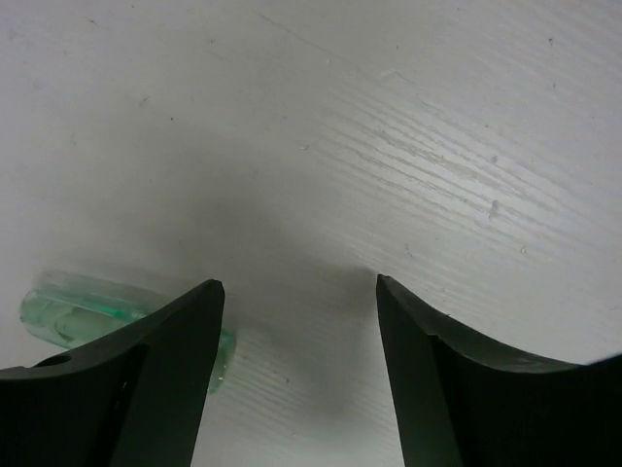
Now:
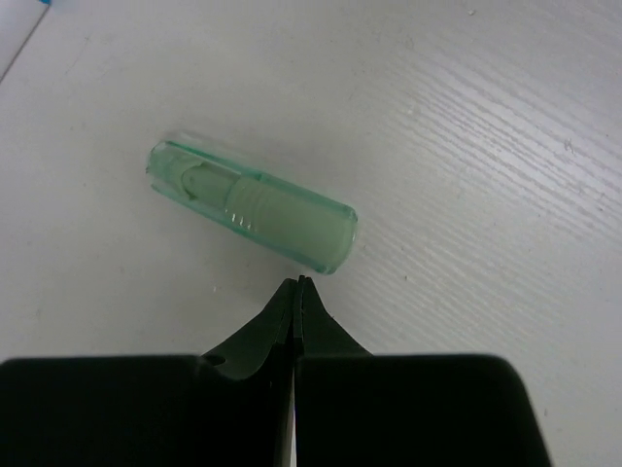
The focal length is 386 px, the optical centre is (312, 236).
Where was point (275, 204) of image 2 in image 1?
hidden
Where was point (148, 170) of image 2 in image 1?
[22, 319]
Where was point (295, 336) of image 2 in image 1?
on the gripper
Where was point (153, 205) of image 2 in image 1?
[31, 351]
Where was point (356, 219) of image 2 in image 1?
[230, 340]
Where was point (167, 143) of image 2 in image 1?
[38, 293]
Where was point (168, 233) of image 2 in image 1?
hidden
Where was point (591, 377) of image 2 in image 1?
hidden
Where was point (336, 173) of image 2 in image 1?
hidden
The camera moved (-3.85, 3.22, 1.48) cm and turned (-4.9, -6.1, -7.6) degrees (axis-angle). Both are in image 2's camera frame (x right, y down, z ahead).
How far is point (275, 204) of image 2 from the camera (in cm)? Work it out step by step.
Same point in image 1: hidden, so can't triangulate
Estimated depth ≈ 15.0 cm
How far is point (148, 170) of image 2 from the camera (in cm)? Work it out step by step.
Same point in image 1: (22, 319)
Lens distortion: small
With the camera's turn undone = (22, 319) rotated by (4.9, 6.1, 7.6) degrees = (79, 247)
Parallax in y = 247 - 170 = 77 px
Pixels from centre = 247 - 236 = 11 px
Depth = (focal length × move down - pixels from centre × move ahead) / parallax = (386 × 3.22 - 11 × 1.48) / 77 = (1242.92 - 16.28) / 77 = 1226.64 / 77 = 15.9 cm
